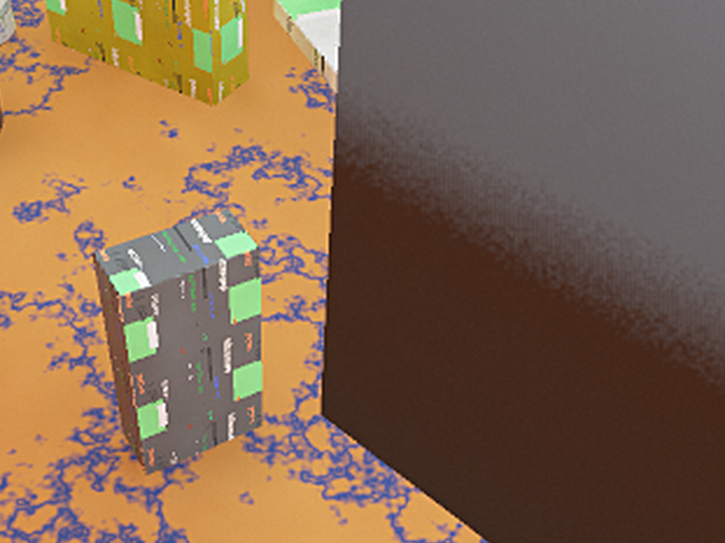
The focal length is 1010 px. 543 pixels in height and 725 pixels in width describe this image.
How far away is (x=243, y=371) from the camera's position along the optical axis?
2.045 ft

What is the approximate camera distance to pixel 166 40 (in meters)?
0.92

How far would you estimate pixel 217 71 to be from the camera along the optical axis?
92.4 centimetres

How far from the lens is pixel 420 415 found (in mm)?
449

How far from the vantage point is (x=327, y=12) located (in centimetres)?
103.8
